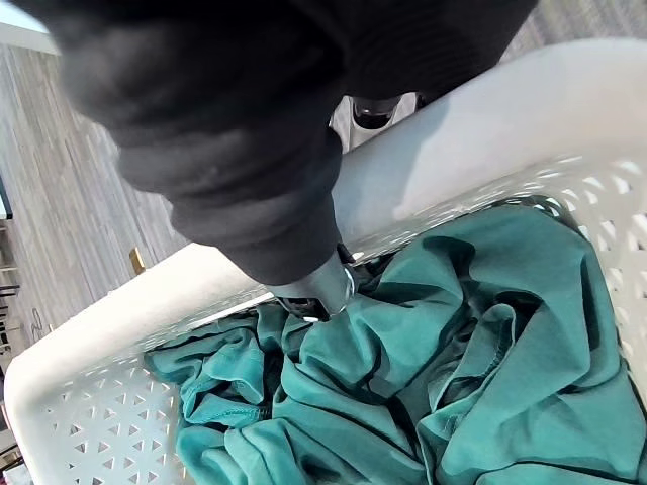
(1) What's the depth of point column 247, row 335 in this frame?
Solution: I'd say 0.194 m.
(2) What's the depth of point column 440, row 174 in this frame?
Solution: I'd say 0.071 m.
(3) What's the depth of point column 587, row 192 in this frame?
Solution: I'd say 0.091 m.
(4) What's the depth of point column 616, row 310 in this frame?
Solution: I'd say 0.106 m.
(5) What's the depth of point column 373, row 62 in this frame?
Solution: I'd say 0.060 m.
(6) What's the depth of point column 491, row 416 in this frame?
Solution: I'd say 0.125 m.
